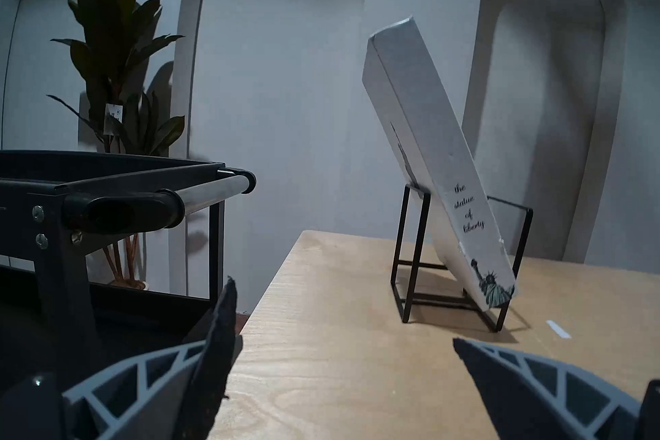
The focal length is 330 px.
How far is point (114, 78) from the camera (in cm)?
118.0
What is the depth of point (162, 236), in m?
1.534
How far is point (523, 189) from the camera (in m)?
1.692
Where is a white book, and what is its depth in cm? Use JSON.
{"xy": [402, 82], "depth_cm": 25.4}
